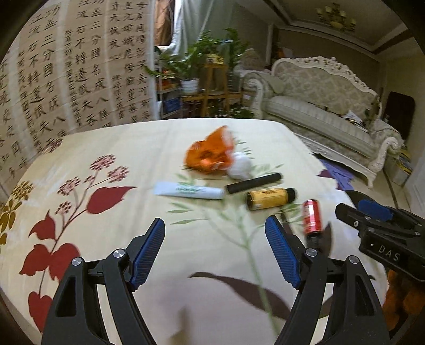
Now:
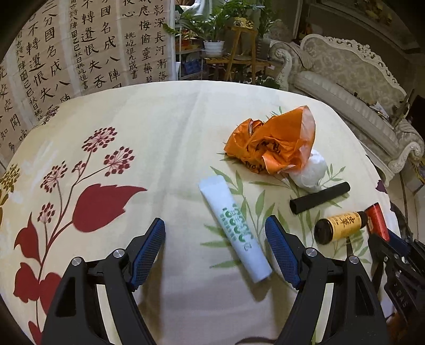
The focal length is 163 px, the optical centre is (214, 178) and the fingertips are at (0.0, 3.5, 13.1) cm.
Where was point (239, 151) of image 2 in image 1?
[190, 161]
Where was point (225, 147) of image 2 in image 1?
[184, 161]
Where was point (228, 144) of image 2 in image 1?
[185, 159]
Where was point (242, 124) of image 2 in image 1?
[192, 145]
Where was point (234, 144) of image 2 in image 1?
[187, 157]
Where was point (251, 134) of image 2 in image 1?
[197, 150]
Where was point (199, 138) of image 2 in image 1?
[169, 158]
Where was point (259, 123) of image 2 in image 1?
[202, 143]
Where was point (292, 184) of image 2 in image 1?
[229, 177]
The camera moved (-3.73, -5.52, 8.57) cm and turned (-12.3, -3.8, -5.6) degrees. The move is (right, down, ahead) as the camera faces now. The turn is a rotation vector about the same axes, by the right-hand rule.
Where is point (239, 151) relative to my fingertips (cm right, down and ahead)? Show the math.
Match in image 1: (190, 161)
Lens distortion: small
Corrected for the turn = (190, 161) rotated by (12.3, 3.8, 5.6) degrees = (204, 123)
Shift in x = 204 − 239 = -35 px
Pixels from centre = 204 − 214 = -10 px
Depth = (focal length × move right − pixels from centre × move ahead) / shift = (163 × (-3.73) − (-10) × 8.57) / (-35) = (-607.99 − (-85.7)) / (-35) = -522.29 / (-35) = 14.9 cm
Right of the camera = (x − centre x) × depth / focal length = (239 − 214) × 14.9 / 163 = 2.3 cm
Down from the camera = (y − centre y) × depth / focal length = (151 − 178) × 14.9 / 163 = -2.5 cm
From the fingertips = (right, down, depth) − fingertips = (2.3, -2.5, 14.9) − (0.0, 3.5, 13.1) = (2.3, -6.0, 1.8) cm
Is that point where the fingertips would close? no
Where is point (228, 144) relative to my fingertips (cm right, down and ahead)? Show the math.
Match in image 1: (185, 159)
Lens distortion: small
Corrected for the turn = (185, 159) rotated by (12.3, 3.8, 5.6) degrees = (199, 120)
Shift in x = 199 − 228 = -29 px
Pixels from centre = 199 − 214 = -15 px
Depth = (focal length × move right − pixels from centre × move ahead) / shift = (163 × (-3.73) − (-15) × 8.57) / (-29) = (-607.99 − (-128.55)) / (-29) = -479.44 / (-29) = 16.5 cm
Right of the camera = (x − centre x) × depth / focal length = (228 − 214) × 16.5 / 163 = 1.4 cm
Down from the camera = (y − centre y) × depth / focal length = (144 − 178) × 16.5 / 163 = -3.4 cm
From the fingertips = (right, down, depth) − fingertips = (1.4, -3.4, 16.5) − (0.0, 3.5, 13.1) = (1.4, -6.9, 3.4) cm
Is that point where the fingertips would close? no
